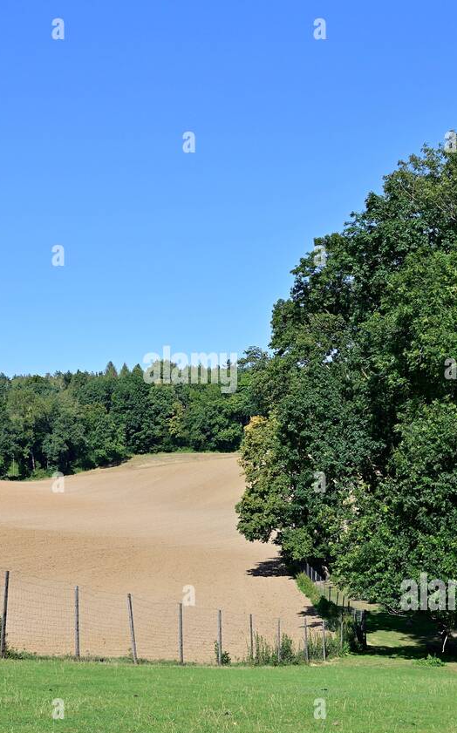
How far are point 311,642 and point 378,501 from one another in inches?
252

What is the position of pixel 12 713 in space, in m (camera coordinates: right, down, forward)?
(-3.58, 5.76, 14.66)

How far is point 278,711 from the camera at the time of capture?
1665cm

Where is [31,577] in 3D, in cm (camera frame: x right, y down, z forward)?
(-1252, 1345, 5678)

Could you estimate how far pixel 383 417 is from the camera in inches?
1591

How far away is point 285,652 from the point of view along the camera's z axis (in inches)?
1233

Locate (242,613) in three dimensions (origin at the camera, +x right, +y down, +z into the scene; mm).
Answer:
(736, 13350, 48544)

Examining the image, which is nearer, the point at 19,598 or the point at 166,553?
the point at 19,598

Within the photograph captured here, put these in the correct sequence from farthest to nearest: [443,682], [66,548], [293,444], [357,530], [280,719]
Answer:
1. [66,548]
2. [293,444]
3. [357,530]
4. [443,682]
5. [280,719]

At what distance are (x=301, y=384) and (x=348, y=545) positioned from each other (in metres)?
8.12

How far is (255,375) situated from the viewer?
53686mm

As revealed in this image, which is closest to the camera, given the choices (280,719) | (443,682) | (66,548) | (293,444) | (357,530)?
(280,719)

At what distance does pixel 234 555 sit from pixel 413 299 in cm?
4554

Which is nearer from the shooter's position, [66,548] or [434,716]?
[434,716]

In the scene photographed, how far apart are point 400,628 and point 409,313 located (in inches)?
785

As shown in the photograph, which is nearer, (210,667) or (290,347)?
(210,667)

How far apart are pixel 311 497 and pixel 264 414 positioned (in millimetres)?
18741

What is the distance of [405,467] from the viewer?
1324 inches

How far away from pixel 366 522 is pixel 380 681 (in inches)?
476

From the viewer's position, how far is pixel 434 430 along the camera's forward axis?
32673 mm

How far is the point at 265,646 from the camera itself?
31.2 m

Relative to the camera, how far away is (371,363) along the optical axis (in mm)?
38432

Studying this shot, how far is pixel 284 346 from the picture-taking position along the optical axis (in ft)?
159
